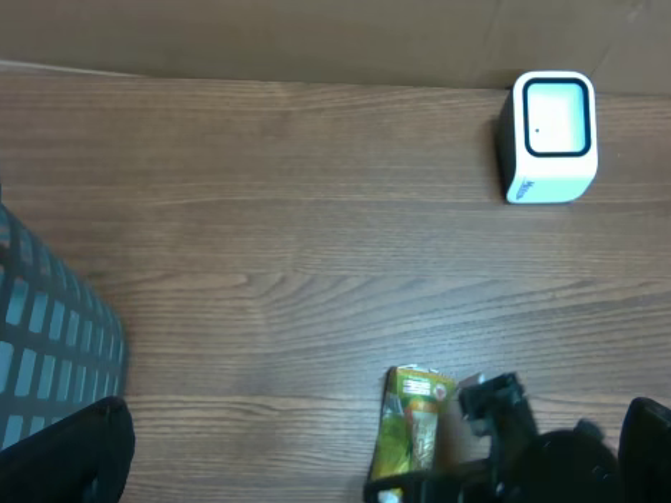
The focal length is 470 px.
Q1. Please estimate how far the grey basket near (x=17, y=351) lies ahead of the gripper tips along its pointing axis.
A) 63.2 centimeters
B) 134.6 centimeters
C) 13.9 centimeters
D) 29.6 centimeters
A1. C) 13.9 centimeters

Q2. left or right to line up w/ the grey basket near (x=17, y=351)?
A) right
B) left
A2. B) left

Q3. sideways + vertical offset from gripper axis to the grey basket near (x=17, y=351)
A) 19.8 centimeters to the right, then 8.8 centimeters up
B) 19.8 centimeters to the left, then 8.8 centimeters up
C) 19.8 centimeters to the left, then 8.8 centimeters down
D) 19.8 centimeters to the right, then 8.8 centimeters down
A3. C) 19.8 centimeters to the left, then 8.8 centimeters down

